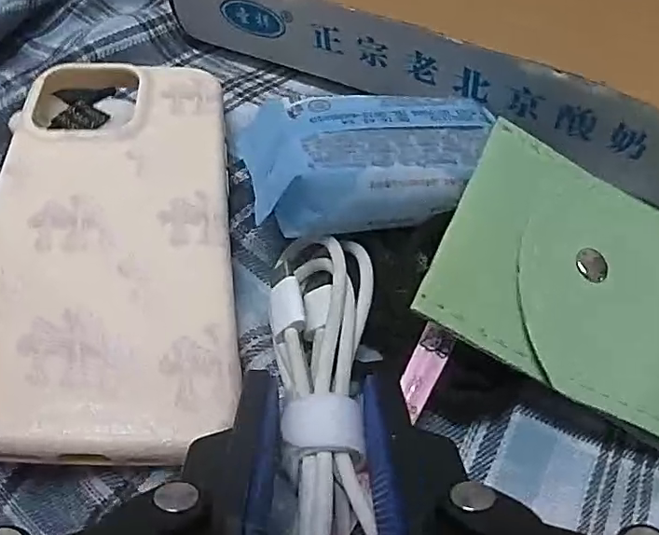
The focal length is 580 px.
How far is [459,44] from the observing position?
0.563ft

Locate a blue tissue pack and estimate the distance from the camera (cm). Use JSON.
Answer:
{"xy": [371, 159], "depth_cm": 13.8}

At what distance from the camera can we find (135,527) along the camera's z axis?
7.0 centimetres

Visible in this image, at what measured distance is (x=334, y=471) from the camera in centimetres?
11.1

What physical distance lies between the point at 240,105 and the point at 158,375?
0.125m

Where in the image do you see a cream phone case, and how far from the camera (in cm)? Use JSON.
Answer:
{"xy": [101, 271], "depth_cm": 13.8}

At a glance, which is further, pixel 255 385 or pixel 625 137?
pixel 625 137

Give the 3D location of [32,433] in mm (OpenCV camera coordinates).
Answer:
(-64, 37, 109)

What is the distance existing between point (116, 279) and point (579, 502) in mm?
127

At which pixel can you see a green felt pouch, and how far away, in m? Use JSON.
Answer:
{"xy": [595, 299], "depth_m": 0.129}

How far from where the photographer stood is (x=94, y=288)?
5.29 inches

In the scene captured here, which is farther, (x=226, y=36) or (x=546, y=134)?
(x=226, y=36)

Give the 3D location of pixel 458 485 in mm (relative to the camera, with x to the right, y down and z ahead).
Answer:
(20, 33, 82)

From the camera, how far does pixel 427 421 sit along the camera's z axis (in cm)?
13.7

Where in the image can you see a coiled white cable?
[329,355]

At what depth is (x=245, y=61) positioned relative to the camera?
0.234m

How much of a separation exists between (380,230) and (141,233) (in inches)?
2.51

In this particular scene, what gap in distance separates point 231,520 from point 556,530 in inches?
1.84

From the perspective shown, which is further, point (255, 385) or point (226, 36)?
point (226, 36)

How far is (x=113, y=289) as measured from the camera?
136mm

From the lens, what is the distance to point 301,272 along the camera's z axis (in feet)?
0.485
